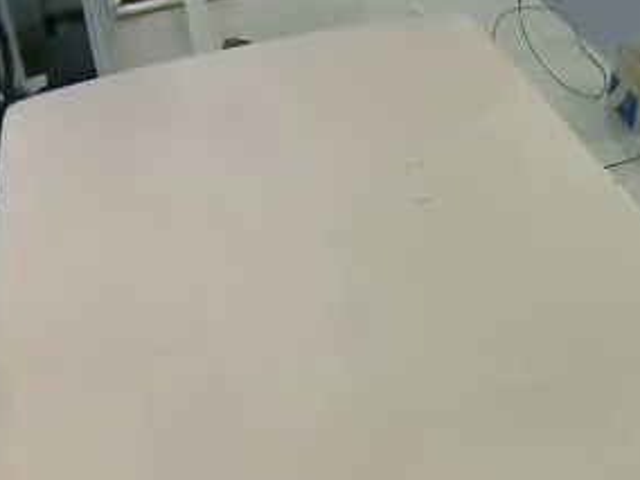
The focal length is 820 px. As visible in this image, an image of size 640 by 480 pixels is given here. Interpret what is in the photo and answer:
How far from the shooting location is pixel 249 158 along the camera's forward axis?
2.705 feet

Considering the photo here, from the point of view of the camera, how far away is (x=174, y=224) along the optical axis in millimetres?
758

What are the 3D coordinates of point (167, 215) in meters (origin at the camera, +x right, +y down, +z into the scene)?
(-0.147, -0.025, 0.770)

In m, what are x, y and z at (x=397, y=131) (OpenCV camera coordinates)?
(0.079, -0.114, 0.839)

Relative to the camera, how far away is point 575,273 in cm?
65.9

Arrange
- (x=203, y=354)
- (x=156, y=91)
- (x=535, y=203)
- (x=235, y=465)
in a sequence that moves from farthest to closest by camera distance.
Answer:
(x=156, y=91) → (x=535, y=203) → (x=203, y=354) → (x=235, y=465)

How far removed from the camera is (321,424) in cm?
56.6

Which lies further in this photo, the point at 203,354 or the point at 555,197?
the point at 555,197

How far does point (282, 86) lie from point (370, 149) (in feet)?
0.563

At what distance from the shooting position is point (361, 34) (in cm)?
101.9

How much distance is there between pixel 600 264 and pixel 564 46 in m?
2.330

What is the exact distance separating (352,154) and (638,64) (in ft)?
5.794

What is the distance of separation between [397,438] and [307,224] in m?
0.251

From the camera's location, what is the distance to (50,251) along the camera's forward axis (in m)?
0.749

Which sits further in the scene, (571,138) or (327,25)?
(327,25)

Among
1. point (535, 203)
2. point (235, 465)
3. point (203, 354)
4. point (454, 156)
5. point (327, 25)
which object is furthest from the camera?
point (327, 25)

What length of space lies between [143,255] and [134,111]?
263mm

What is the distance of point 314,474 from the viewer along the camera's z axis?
0.535 m

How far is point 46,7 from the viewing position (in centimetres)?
302.4

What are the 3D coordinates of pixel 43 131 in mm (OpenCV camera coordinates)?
(-328, -132, 917)

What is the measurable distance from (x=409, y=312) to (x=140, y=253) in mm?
256

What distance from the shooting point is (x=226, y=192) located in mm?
786
